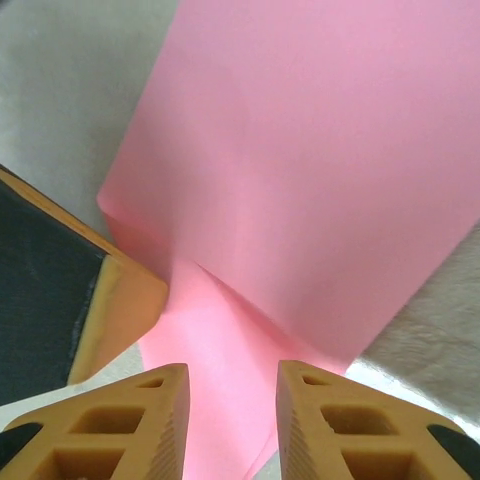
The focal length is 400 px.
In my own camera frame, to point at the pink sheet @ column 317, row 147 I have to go up.
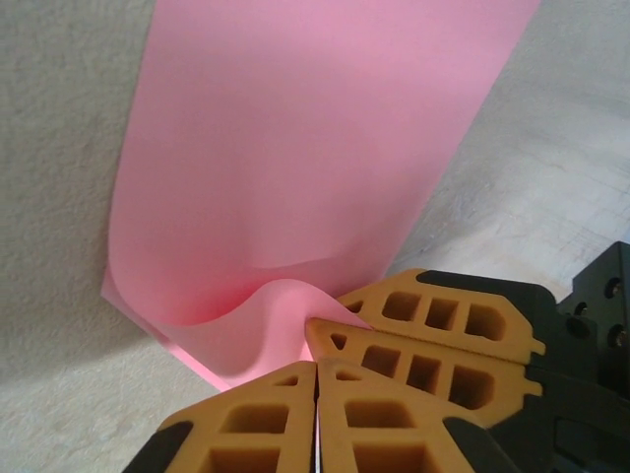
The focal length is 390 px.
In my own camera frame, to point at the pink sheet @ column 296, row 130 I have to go up.
